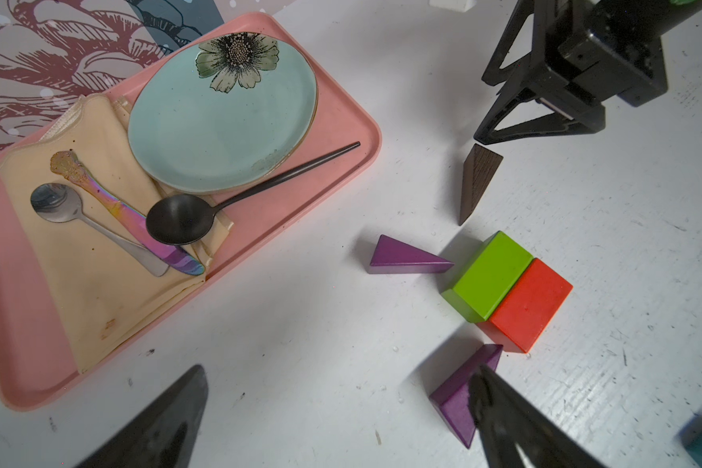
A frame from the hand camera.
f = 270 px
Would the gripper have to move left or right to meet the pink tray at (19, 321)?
Left.
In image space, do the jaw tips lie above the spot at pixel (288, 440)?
Yes.
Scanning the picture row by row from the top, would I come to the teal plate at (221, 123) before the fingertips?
Yes.
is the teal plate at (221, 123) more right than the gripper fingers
no
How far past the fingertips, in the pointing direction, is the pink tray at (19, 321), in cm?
Still 11.2 cm.
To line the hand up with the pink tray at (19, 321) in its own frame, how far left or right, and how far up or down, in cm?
Move 28.0 cm left and 9.0 cm down.
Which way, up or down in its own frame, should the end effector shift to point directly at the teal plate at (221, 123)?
Move the gripper up.
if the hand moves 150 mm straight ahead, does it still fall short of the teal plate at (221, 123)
yes
